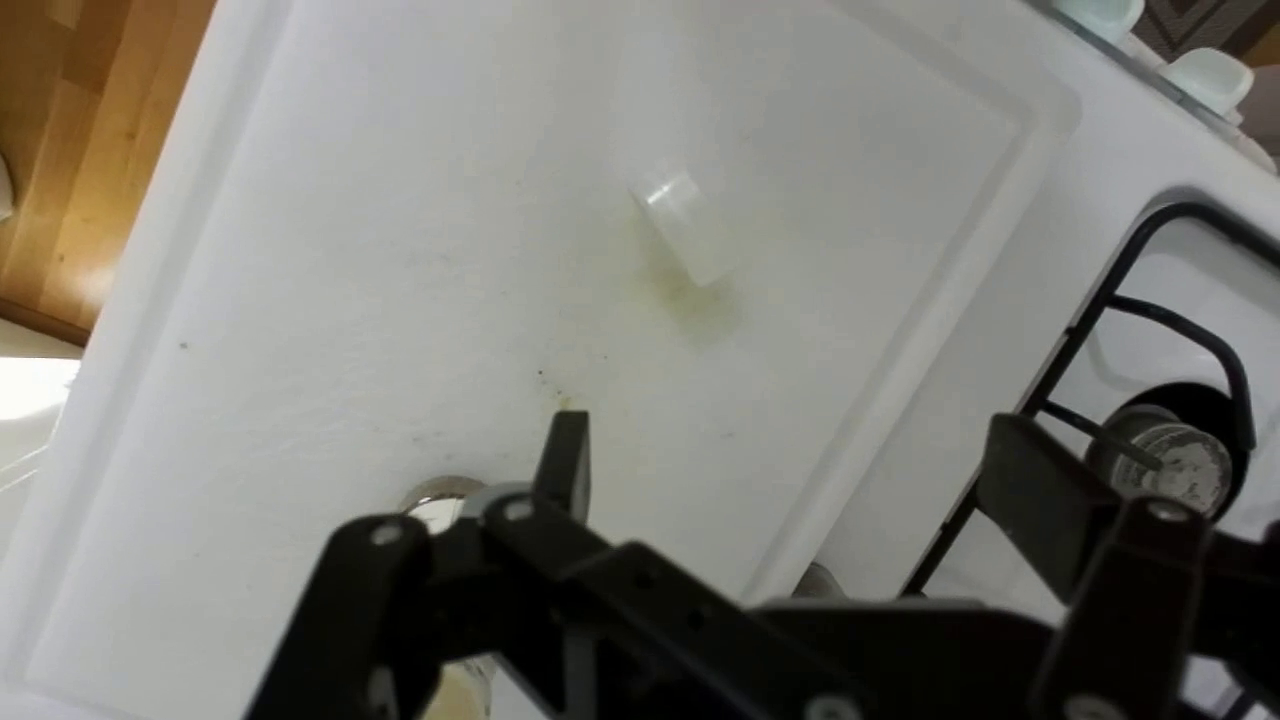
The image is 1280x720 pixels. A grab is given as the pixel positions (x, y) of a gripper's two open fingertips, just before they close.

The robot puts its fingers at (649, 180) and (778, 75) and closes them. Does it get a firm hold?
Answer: No

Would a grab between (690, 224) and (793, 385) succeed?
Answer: No

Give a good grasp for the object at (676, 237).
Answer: [[632, 256], [724, 199]]

